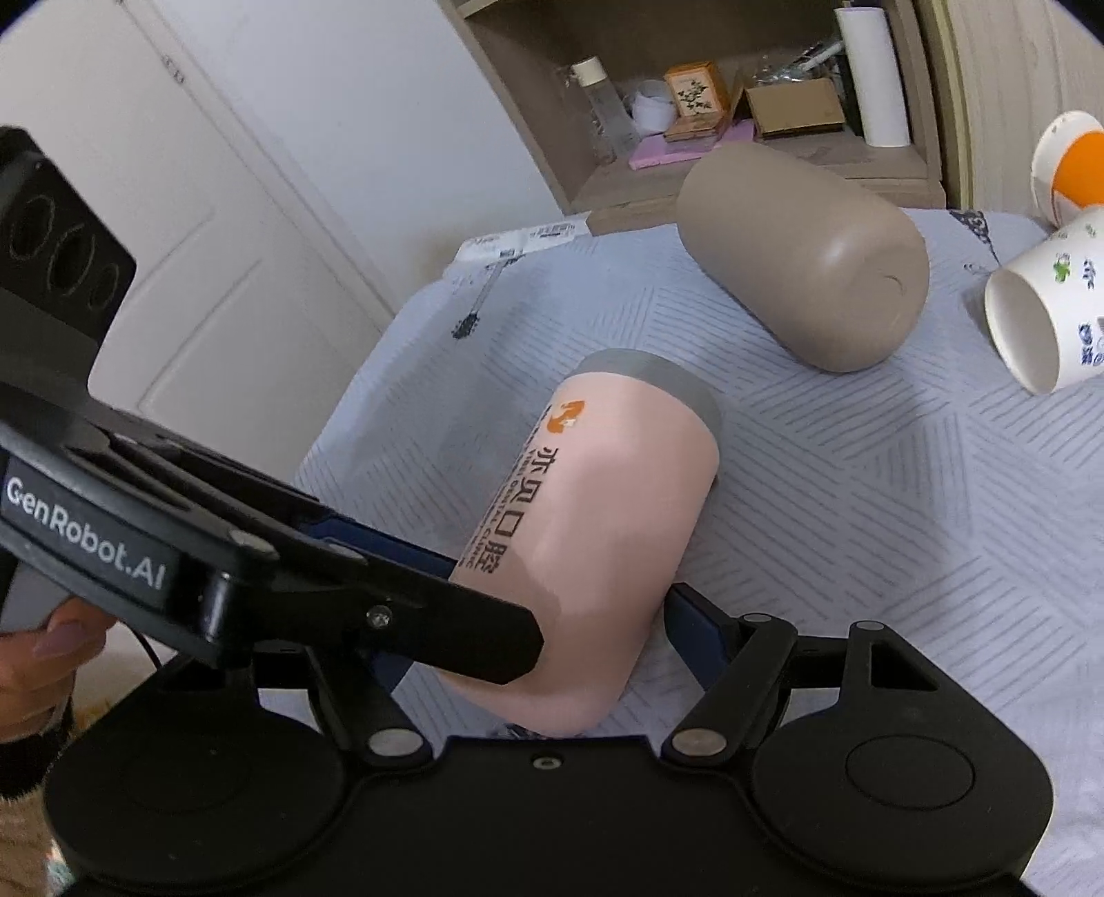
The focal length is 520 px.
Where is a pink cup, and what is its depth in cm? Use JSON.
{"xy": [608, 525], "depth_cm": 13.2}
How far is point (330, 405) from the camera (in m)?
1.31
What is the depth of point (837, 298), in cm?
14.9
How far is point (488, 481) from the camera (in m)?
0.24
